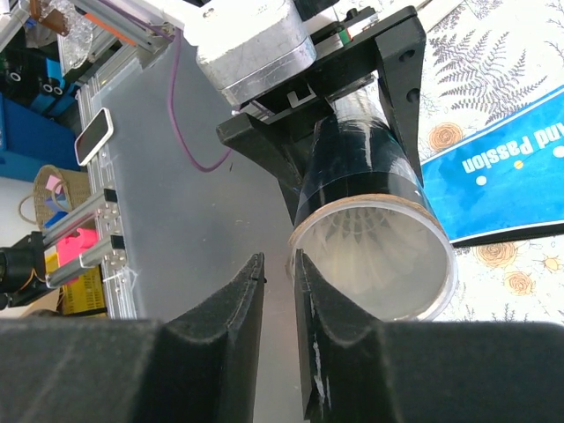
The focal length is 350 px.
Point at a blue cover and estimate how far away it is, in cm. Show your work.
Position in the image: (498, 182)
Edge pixels: (487, 128), (541, 226)
Size in the image = √((541 − 487)² + (226 − 128)²) = 112 px
True size ≈ 12.2 cm
Distance = focal length × true size ÷ size in the image = 350 × 12.2 ÷ 112 = 38.1 cm
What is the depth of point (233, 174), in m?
0.594
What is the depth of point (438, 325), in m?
0.034
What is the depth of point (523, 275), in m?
0.374
